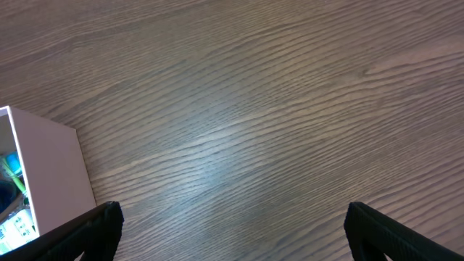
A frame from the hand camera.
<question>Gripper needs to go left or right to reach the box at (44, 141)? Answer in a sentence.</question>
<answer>Relative to the end effector, the box at (44, 141) falls on the left.</answer>
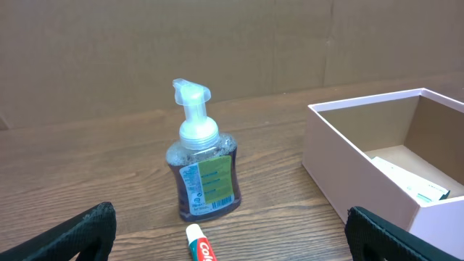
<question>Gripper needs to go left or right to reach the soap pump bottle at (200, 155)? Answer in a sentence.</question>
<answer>Relative to the end effector, the soap pump bottle at (200, 155) falls on the left.</answer>
